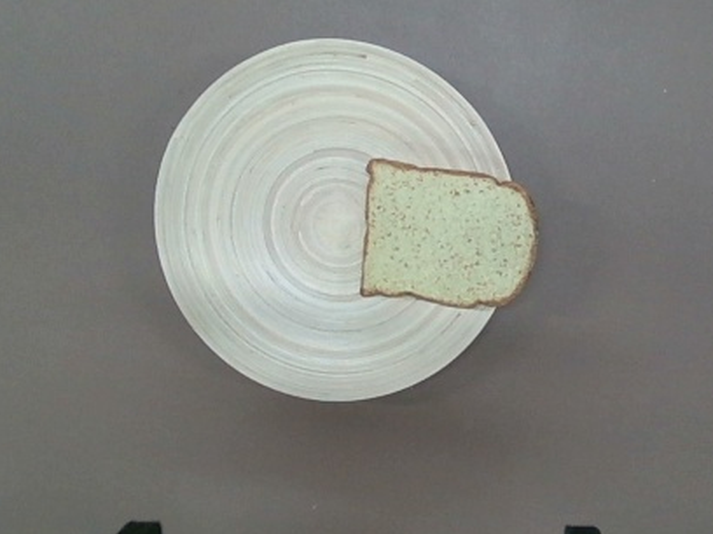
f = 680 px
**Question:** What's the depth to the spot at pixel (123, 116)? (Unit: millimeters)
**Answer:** 603 mm

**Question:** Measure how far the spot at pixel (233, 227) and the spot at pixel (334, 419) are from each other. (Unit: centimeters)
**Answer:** 19.7 cm

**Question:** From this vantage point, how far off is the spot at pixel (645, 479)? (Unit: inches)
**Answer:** 23.7 in

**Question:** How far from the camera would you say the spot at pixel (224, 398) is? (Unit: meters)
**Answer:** 0.633 m

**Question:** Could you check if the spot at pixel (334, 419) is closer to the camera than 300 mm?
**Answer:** No

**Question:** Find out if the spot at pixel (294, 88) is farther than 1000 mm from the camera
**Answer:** No

